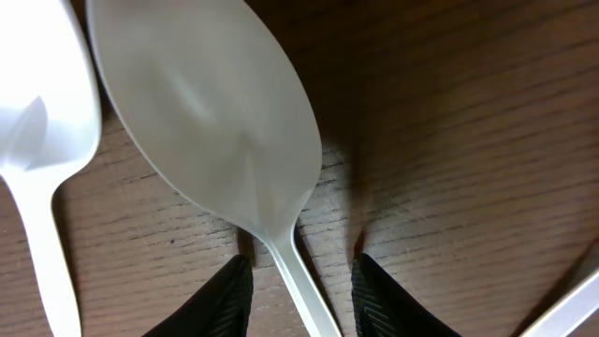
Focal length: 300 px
Tell which is farther away: the surface at 221,126 or the surface at 171,304.
Answer:
The surface at 171,304
Tell which is farther away: the surface at 473,278 or the surface at 411,159.
Answer:
The surface at 473,278
In this picture, how far from the camera is the surface at 240,147? A rough figure will do.
Answer:
8 cm
Determine whether the surface at 384,49 is located at a distance greater than 10 cm from the camera.
Answer:
Nope
More than 4 cm between the camera and the surface at 26,171?
Answer:
Yep
How far apart are the surface at 26,171 and the surface at 221,126 in real space, point to point? A rough figure will do.
Answer:
6 cm
Not the pixel distance, the real one: how far is the surface at 240,147 from the surface at 171,304? A rough figure will do.
Answer:
8 cm
Between the surface at 384,49 and the surface at 473,278, what's the distance? A rough figure will do.
Answer:
9 cm
